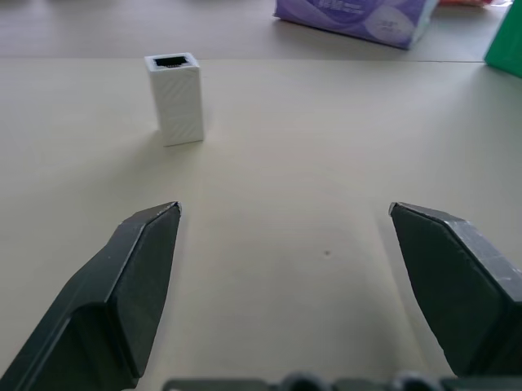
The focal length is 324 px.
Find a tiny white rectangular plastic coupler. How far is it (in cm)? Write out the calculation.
Pixel: (176, 99)
Endpoints: (170, 54), (189, 142)
Size in pixels = √((189 − 170)² + (142 − 54)²) = 90 px
Real size ≈ 4.0 cm
Depth = focal length × real size ÷ size in pixels = 324 × 4.0 ÷ 90 = 14.4 cm
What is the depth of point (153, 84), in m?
0.134
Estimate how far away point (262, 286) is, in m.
0.101
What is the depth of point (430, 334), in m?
0.092
